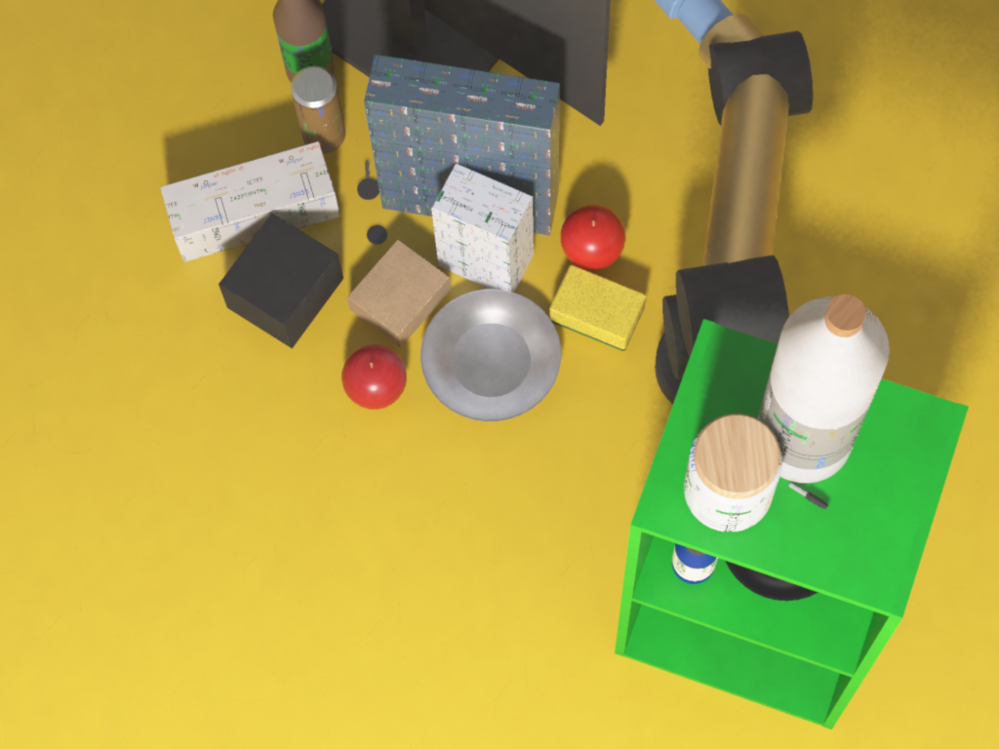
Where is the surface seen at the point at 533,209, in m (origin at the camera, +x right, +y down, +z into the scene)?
(0.039, -0.191, 2.620)

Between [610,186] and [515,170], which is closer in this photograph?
[515,170]

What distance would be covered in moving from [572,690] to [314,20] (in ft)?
2.70

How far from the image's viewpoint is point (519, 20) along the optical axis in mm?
2542

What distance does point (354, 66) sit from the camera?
2.76m

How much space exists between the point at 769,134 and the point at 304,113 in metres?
0.55

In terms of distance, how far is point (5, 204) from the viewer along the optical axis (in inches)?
106.84

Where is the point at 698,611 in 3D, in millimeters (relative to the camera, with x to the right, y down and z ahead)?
(198, 237, 2253)

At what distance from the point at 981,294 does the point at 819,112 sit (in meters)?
0.30

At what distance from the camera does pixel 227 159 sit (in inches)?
107.37

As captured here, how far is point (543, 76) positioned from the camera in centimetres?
262.6

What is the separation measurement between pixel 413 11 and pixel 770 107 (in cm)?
45.8

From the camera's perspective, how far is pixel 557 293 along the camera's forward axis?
8.593 feet

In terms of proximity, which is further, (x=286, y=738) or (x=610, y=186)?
(x=610, y=186)

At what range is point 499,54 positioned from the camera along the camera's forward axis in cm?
265.6

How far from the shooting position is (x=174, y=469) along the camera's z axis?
2.60m
